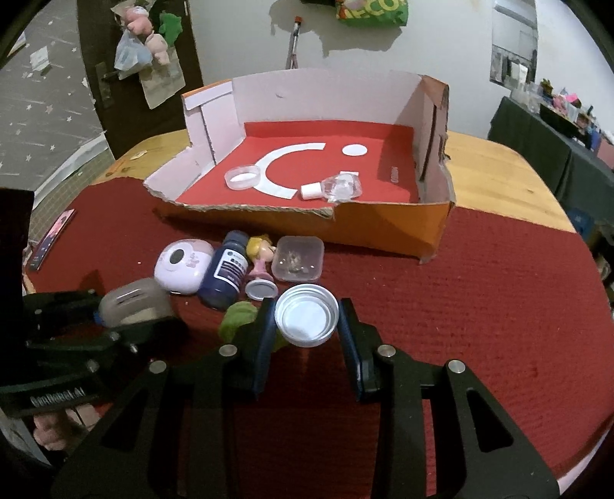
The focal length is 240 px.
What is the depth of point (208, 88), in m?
0.24
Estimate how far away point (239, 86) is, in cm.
28.6
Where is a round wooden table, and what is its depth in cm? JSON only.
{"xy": [499, 172], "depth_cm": 24.8}
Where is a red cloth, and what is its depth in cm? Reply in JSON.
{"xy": [480, 307], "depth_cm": 12.9}
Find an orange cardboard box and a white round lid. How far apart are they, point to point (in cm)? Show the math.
Orange cardboard box: pixel (384, 226), depth ≈ 14.0 cm
White round lid: pixel (307, 314), depth ≈ 11.6 cm
Gap in the image plane ≈ 6.6 cm
Depth gap = 14.0 − 11.6 = 2.4 cm
Straight-line distance = √(gap in the image plane² + depth gap²) = √(6.6² + 2.4²) = 7.0 cm
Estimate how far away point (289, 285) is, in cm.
15.8
